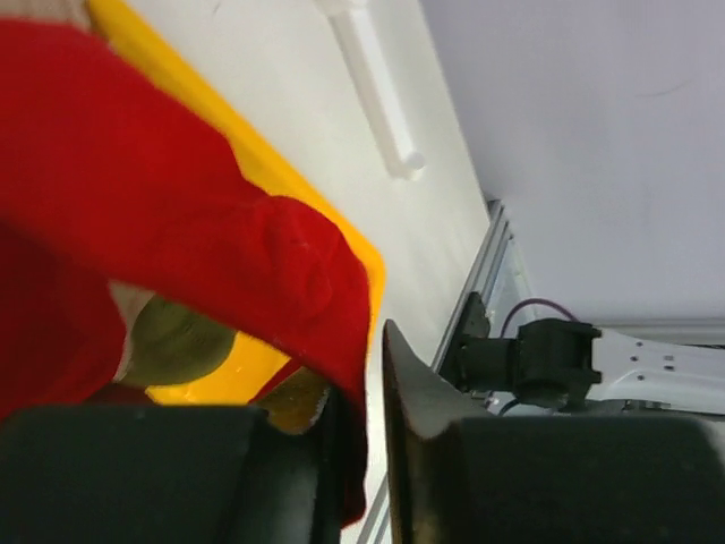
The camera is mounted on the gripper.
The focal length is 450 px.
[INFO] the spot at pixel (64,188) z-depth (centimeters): 13
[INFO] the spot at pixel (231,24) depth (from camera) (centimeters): 29
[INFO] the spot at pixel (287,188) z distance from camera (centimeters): 24
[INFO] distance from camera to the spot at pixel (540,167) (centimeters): 67
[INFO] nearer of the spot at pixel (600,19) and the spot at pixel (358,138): spot at pixel (358,138)
